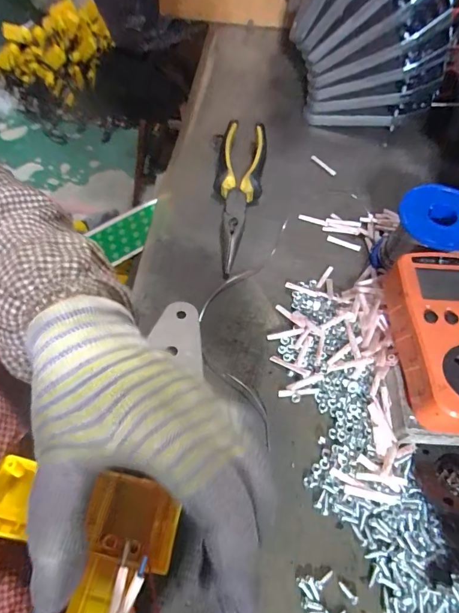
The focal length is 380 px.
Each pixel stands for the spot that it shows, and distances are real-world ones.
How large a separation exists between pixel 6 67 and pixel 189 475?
2364 mm

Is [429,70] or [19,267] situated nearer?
[19,267]

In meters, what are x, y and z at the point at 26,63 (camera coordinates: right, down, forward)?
(-0.969, -1.147, 1.826)

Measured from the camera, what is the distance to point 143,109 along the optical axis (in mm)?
1159

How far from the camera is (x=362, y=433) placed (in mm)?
268

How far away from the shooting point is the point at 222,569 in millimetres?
140

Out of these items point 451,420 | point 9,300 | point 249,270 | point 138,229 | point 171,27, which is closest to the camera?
point 9,300

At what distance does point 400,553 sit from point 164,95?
1163 mm

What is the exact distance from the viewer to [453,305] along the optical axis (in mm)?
259

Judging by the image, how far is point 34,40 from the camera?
6.038 feet

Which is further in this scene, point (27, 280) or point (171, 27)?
point (171, 27)

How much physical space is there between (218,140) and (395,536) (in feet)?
1.341

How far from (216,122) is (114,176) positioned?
132.3cm

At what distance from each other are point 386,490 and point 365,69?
39.6cm

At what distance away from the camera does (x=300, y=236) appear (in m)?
0.365

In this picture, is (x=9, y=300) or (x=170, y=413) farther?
(x=9, y=300)

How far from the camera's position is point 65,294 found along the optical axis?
19.6cm

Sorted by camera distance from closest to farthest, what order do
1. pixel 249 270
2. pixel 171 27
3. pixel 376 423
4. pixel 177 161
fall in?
pixel 376 423
pixel 249 270
pixel 177 161
pixel 171 27

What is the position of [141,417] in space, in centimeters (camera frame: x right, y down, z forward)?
(-3.5, 4.5, 14.8)

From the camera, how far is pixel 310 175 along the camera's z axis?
16.48 inches

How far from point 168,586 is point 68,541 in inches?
4.80

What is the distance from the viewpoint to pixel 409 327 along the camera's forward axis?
25.8 cm

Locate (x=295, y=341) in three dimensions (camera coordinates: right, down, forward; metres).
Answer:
(0.052, 0.029, 0.308)
